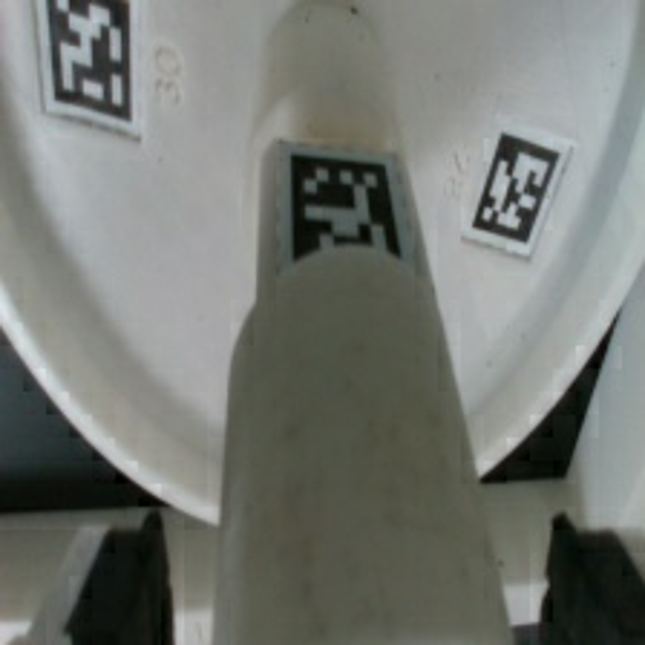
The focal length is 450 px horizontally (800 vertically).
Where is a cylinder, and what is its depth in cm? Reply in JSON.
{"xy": [352, 513], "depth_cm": 5.7}
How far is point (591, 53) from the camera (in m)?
0.131
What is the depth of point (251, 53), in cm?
12.4
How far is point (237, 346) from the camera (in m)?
0.084
